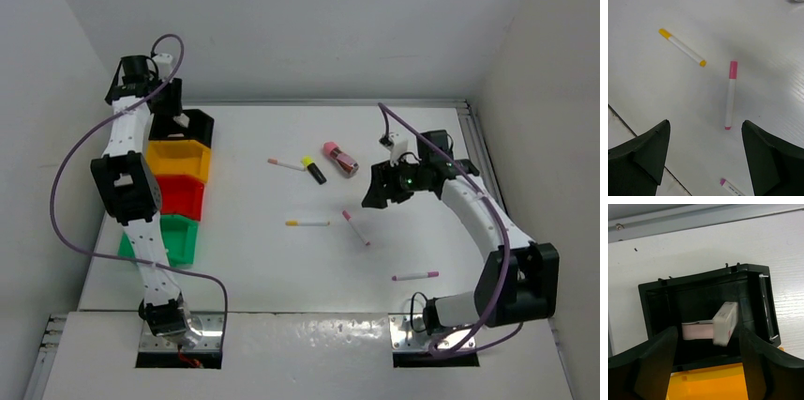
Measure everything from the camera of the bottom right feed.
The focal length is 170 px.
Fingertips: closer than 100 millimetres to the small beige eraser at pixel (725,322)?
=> yes
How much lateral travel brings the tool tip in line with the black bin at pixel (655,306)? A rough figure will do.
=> Probably 73 millimetres to the left.
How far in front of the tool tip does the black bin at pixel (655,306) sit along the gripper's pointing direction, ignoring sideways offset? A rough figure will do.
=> Close to 72 millimetres.
